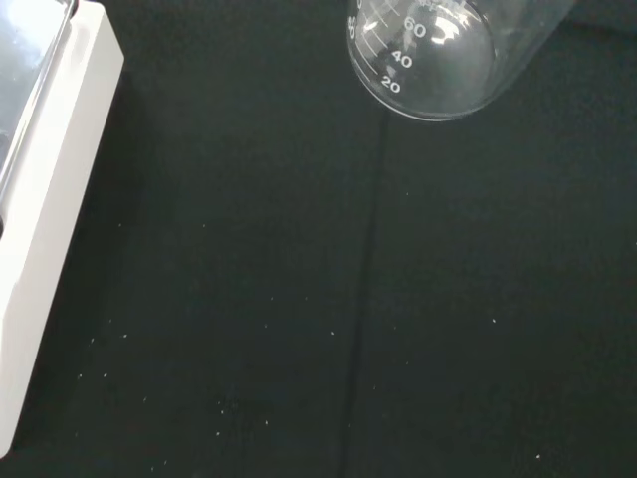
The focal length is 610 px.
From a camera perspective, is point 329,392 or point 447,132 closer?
point 329,392

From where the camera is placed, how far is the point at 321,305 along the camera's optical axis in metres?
0.351

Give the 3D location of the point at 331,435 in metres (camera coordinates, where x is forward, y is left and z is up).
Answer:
(0.333, -0.006, -0.107)

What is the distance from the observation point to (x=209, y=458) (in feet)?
1.056

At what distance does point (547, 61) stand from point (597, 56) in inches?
1.45

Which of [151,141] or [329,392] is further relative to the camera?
[151,141]

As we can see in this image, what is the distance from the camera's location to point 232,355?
0.338 metres

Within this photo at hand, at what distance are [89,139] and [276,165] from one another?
4.22 inches

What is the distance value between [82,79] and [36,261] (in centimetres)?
9.8

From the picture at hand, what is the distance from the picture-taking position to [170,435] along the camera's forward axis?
32.3 centimetres

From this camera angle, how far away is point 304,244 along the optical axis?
1.181ft

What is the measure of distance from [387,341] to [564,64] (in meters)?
0.228

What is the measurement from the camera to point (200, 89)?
382mm

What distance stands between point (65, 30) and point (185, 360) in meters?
0.182

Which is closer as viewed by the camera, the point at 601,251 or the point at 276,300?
the point at 276,300

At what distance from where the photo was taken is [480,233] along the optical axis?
14.76 inches

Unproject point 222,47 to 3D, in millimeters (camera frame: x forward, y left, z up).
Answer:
(393, 63, 124)

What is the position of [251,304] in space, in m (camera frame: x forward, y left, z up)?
(0.347, 0.040, -0.037)

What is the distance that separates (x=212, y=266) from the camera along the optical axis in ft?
1.148

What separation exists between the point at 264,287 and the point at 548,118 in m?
0.218

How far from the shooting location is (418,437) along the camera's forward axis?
33.7 centimetres
